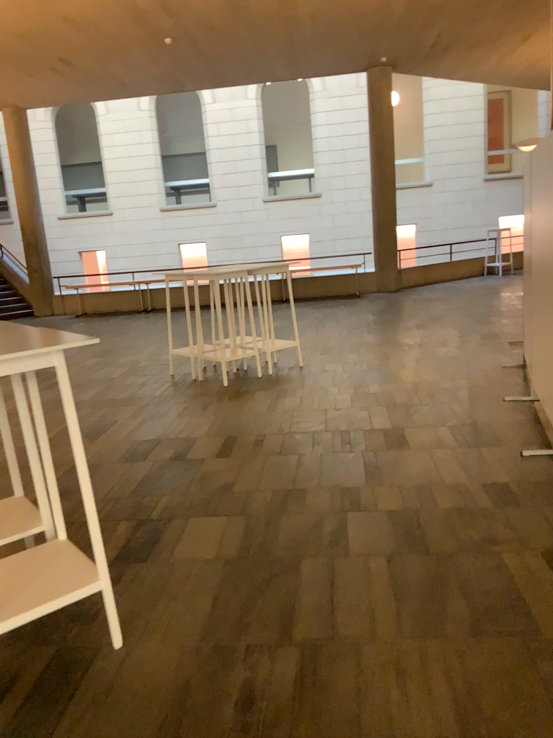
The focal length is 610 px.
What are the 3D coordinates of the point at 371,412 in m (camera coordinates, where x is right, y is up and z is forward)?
(0.78, -0.42, 4.96)

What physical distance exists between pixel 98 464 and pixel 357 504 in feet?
6.32

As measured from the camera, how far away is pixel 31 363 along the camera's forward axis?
203 centimetres

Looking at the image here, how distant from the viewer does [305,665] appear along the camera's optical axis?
2125 mm

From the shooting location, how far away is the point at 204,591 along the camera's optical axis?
2.63 meters

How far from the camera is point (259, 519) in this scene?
10.7ft

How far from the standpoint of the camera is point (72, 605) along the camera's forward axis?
2.63 m

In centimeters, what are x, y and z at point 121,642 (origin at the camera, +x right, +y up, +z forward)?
(-59, -107, 232)

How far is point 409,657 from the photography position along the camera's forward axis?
6.97 feet

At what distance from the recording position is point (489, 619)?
2291mm

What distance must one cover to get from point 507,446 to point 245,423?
2003 millimetres

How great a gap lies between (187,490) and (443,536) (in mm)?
1565

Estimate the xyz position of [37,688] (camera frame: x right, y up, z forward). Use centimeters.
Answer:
(-83, -114, 213)

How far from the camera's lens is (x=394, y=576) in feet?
8.61

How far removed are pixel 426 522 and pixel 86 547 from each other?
165 centimetres

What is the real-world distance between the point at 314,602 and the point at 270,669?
408mm

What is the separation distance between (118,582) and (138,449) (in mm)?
1828

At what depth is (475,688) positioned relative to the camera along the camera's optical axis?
6.41 feet
